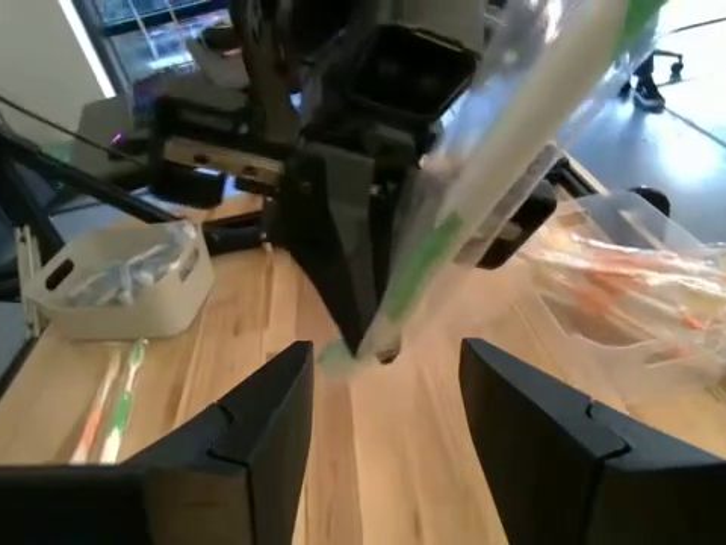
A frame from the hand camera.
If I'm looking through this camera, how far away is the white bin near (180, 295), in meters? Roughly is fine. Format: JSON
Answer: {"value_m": 0.56}
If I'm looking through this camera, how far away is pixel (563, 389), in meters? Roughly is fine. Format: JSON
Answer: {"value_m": 0.08}
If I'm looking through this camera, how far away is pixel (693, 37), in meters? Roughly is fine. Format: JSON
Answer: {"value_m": 3.24}
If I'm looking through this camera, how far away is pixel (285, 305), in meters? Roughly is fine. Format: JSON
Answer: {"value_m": 0.58}
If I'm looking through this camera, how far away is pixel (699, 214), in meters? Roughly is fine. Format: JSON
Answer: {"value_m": 1.91}
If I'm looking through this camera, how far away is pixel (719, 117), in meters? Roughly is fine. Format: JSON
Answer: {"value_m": 2.48}
